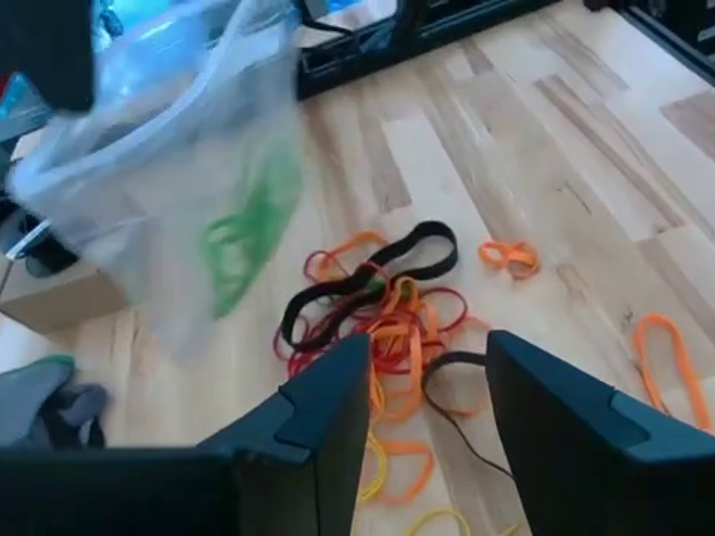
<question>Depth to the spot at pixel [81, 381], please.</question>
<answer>409 millimeters or so.</answer>
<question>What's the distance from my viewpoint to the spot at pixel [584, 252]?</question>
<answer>It's 333 millimeters away.</answer>
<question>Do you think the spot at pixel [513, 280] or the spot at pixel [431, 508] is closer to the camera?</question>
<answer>The spot at pixel [431, 508] is in front.</answer>
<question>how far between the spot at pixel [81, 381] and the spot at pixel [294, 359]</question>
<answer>Around 191 millimeters, point to point.</answer>
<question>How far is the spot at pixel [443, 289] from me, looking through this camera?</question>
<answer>Looks like 351 millimeters.</answer>
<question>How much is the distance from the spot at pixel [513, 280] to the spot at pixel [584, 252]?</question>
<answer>That's roughly 54 millimeters.</answer>
